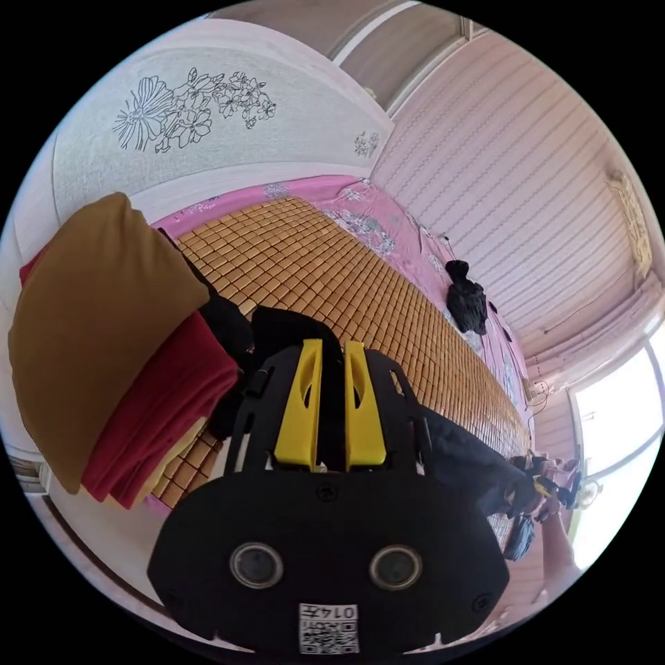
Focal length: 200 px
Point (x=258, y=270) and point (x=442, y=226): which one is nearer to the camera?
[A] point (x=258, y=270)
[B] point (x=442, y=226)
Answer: A
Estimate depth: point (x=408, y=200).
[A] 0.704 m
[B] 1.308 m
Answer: B
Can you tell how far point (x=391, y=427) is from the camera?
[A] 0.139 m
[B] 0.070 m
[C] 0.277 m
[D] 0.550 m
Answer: B
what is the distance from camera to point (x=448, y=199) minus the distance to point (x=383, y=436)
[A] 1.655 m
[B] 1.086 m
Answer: B
